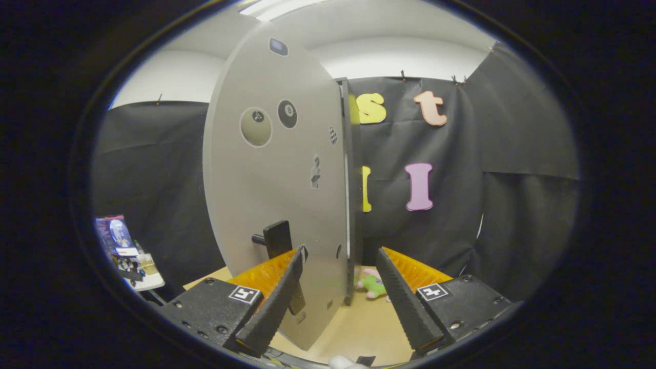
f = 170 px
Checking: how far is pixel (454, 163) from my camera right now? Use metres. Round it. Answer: 0.80
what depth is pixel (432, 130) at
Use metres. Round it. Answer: 0.81
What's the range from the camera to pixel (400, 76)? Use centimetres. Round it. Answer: 82
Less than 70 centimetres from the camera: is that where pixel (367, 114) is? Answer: No.
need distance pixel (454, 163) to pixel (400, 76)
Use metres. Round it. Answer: 0.77
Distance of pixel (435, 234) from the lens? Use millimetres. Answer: 884
